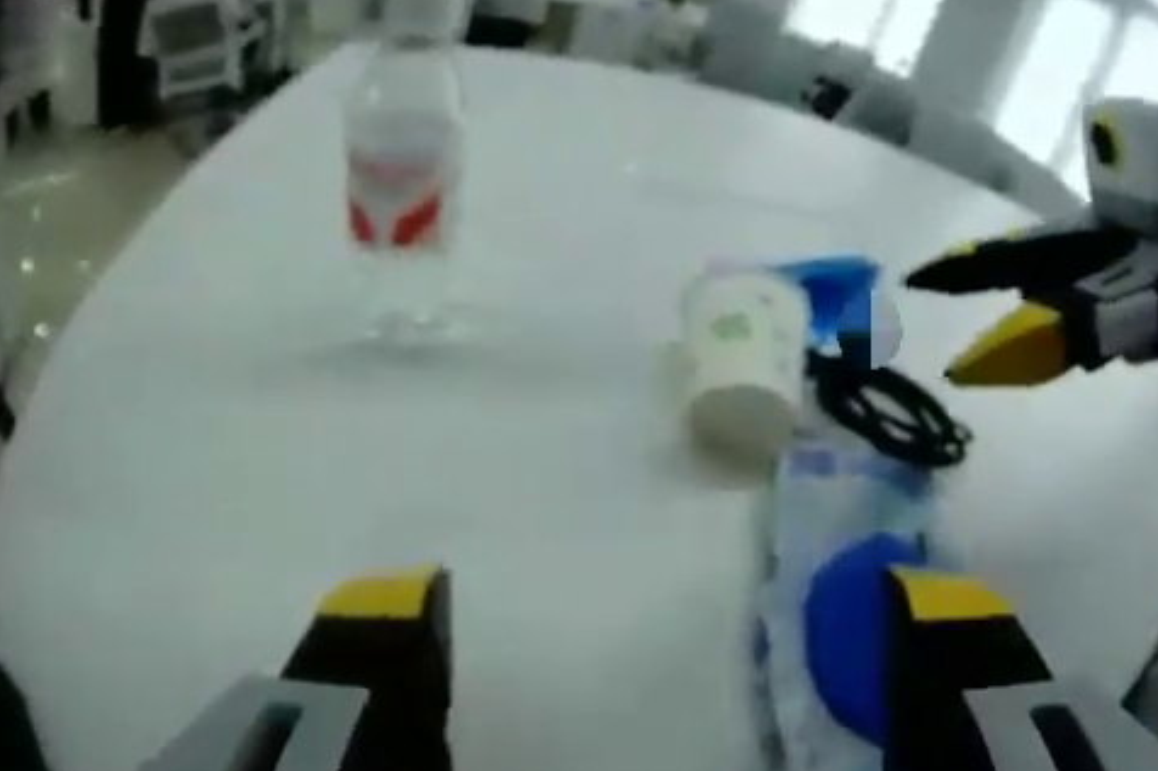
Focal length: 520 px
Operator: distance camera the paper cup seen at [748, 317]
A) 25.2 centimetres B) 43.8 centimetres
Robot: A
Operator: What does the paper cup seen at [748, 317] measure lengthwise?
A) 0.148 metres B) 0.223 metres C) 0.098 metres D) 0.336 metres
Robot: C
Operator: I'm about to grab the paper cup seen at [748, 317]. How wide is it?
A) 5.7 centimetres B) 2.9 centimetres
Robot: A
